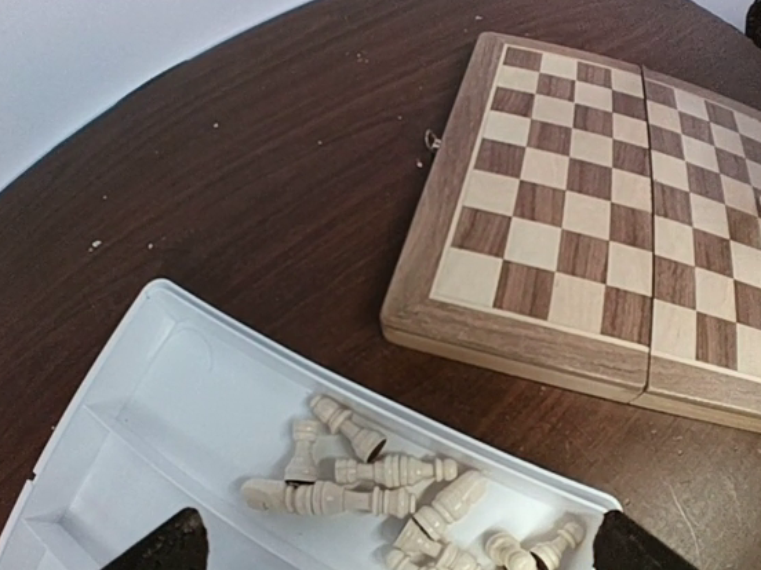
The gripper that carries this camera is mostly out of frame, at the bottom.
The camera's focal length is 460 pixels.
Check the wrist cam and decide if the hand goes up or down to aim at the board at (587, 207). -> It has to go up to point at the board at (587, 207).
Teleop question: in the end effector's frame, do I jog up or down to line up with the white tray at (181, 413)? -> To aim directly at the white tray at (181, 413), the end effector must shift, in its own frame, down.
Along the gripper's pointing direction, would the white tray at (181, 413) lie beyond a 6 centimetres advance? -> Yes
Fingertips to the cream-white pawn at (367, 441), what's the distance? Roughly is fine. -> roughly 12 centimetres
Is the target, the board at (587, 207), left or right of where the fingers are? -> Confirmed: right.
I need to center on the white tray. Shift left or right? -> For the white tray, it's left.
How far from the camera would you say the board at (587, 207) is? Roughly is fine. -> Approximately 26 centimetres.
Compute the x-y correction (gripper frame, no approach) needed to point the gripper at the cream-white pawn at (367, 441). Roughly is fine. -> The in-plane displacement from the gripper axis to the cream-white pawn at (367, 441) amounts to 2 centimetres to the left and 6 centimetres down.
